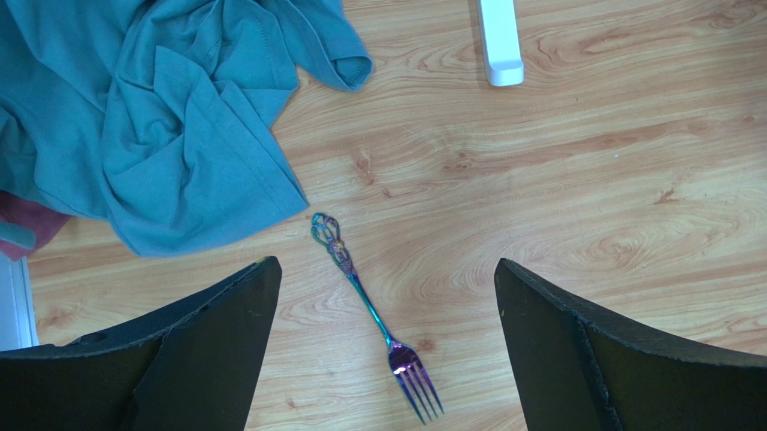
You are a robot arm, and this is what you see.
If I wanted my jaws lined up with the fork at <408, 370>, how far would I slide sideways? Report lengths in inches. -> right 0.7 inches
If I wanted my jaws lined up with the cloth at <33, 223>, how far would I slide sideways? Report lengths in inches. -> left 12.5 inches
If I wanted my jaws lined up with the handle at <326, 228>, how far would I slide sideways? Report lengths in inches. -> left 2.3 inches
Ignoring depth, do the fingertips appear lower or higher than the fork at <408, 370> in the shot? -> higher
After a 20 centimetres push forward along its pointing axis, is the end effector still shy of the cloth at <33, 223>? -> nope
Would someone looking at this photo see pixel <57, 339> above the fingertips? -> nope
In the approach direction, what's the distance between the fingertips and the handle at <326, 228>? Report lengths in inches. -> 5.6 inches
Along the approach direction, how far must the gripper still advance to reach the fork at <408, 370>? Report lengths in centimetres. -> 3.8 centimetres
